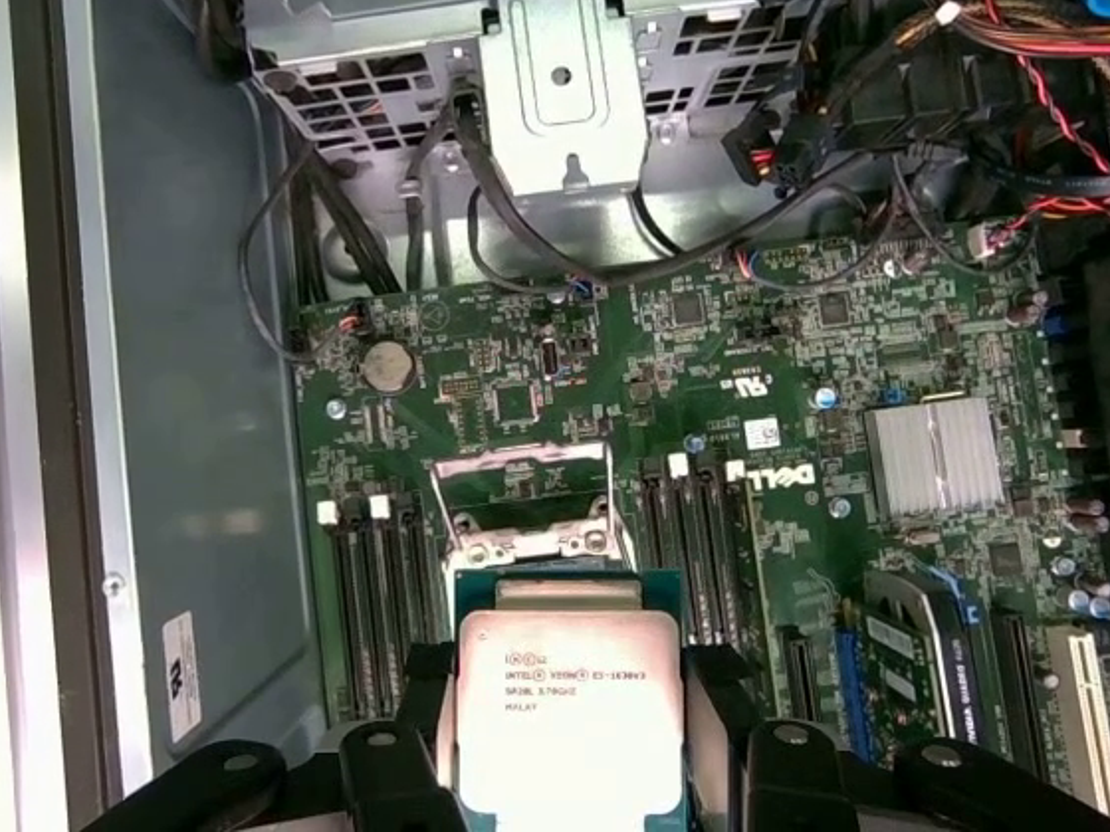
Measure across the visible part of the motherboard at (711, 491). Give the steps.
Physical span ≈ 32.0 cm
Edges: (301, 440), (1097, 540)
Span in pixels = √((1097 - 301)² + (540 - 440)²) = 802 px
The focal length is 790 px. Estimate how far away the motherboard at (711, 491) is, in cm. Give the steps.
Depth = focal length × physical span / span in pixels = 790 × 32.0 / 802 = 31.5 cm
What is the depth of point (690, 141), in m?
0.336
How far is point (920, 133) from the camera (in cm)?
26.2
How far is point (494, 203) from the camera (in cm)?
25.1
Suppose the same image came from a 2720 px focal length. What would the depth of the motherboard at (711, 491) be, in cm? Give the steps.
Depth = focal length × physical span / span in pixels = 2720 × 32.0 / 802 = 108.5 cm
